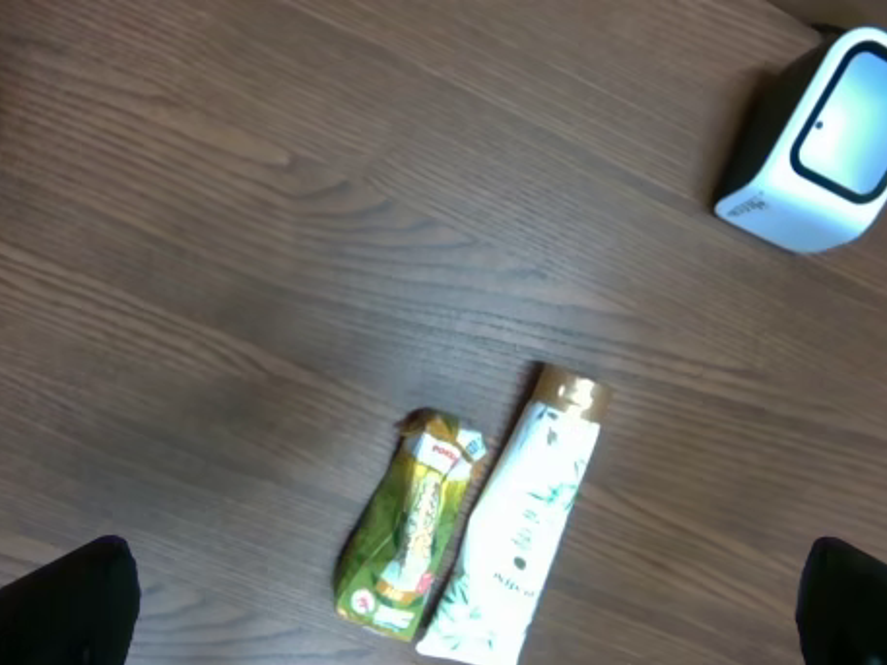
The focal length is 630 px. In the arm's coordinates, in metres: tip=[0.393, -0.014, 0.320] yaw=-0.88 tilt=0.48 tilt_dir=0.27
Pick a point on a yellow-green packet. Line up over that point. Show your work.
Yellow-green packet: pixel (391, 559)
Going straight down, the gripper lands at: (351, 393)
Gap right in the image ≈ 0.021 m
Gap up in the image ≈ -0.097 m
Image right, in the arm's axes = (cos(yaw), sin(yaw)) = (cos(-0.88), sin(-0.88)) = (0.637, -0.771)
Image up, in the arm's axes = (-sin(yaw), cos(yaw)) = (0.771, 0.637)
Move = gap right × image right + gap up × image up = 0.021 × (0.637, -0.771) + (-0.097) × (0.771, 0.637) = (-0.061, -0.078) m
New position = tip + move = (0.393, -0.014) + (-0.061, -0.078) = (0.332, -0.092) m
Distance to move = √((-0.061)² + (-0.078)²) = 0.099 m
Lined up before moving (within 0.02 m)? 0.099 ≥ 0.02, so no
